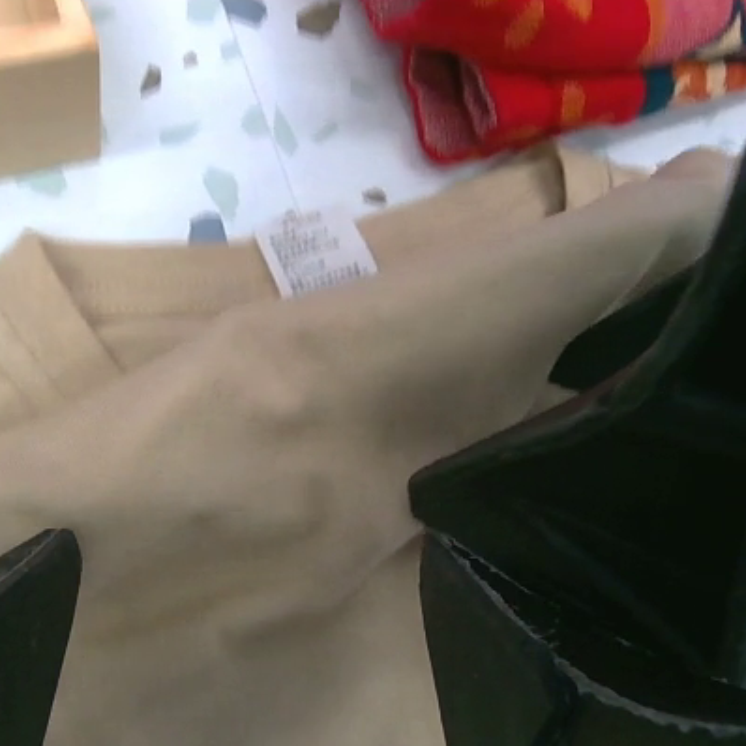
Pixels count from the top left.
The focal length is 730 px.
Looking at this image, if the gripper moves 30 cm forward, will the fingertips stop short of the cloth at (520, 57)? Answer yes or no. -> No.
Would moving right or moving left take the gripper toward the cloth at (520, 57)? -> right
